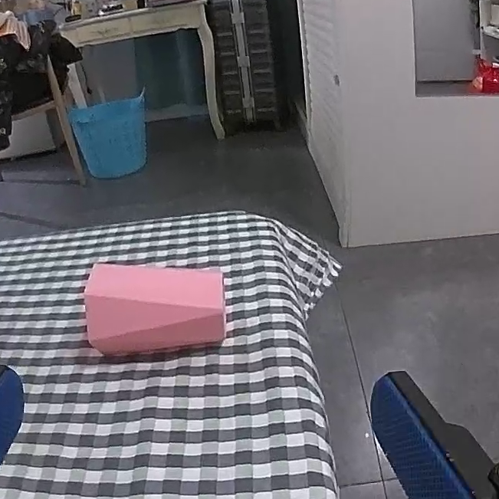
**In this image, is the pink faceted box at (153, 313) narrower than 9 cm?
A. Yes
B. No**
A

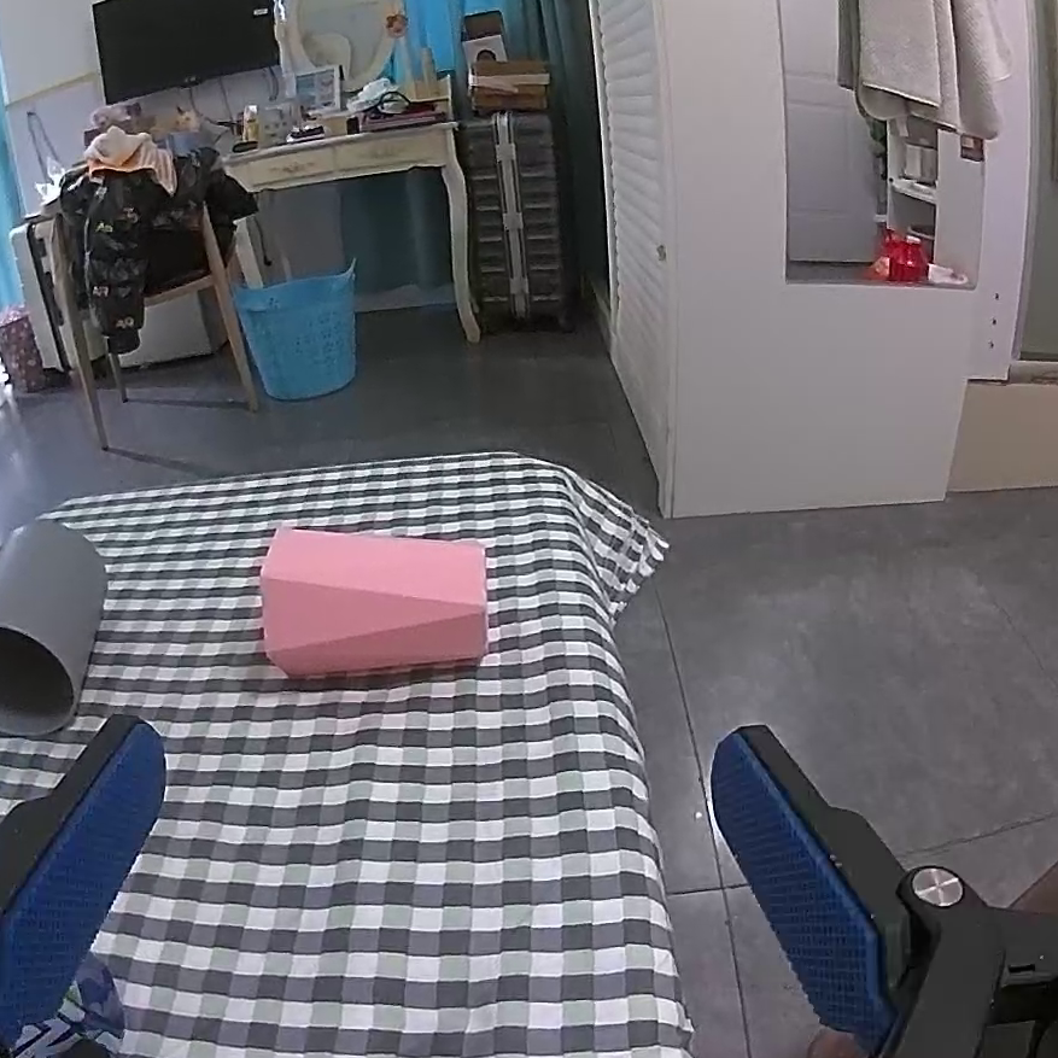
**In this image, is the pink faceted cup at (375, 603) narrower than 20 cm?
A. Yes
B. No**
A

